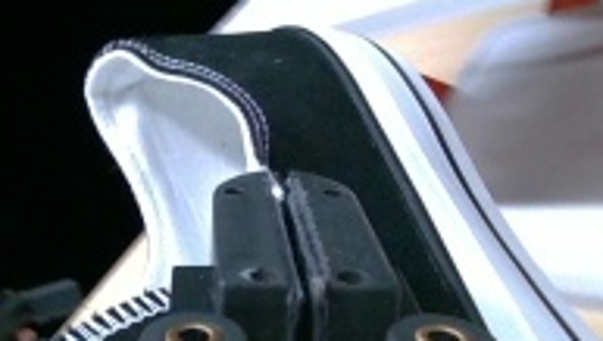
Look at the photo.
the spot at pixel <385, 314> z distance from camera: 3.1 in.
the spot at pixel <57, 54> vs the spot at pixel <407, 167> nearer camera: The spot at pixel <407, 167>.
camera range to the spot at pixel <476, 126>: 19.0 in.
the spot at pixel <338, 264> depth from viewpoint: 3.2 in.
